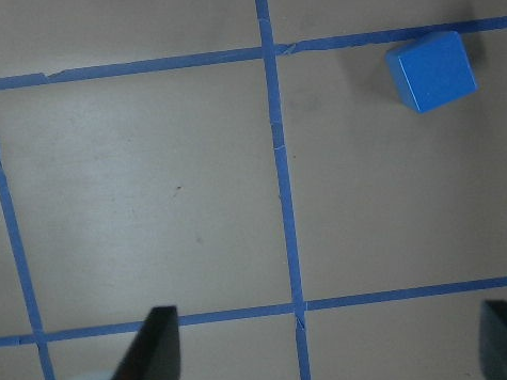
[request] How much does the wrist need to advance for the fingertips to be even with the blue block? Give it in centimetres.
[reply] about 22.8 centimetres
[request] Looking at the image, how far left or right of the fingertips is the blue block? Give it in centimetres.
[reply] right: 9.5 centimetres
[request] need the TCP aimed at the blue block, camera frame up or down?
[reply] up
